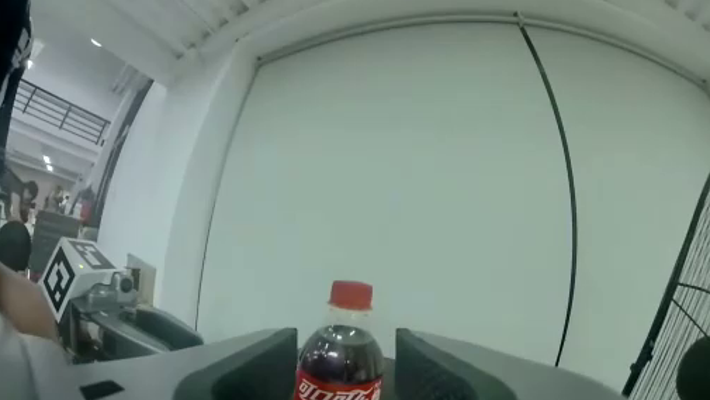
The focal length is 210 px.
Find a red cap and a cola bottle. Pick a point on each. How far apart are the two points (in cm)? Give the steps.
Red cap: at (349, 295), depth ≈ 13.6 cm
Cola bottle: at (339, 362), depth ≈ 11.6 cm
Gap across the image ≈ 3.8 cm
Depth gap = 13.6 − 11.6 = 2.0 cm
Total distance = √(gap across the image² + depth gap²) = √(3.8² + 2.0²) = 4.3 cm
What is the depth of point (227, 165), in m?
1.17
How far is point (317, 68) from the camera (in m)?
1.06
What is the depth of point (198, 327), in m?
1.03
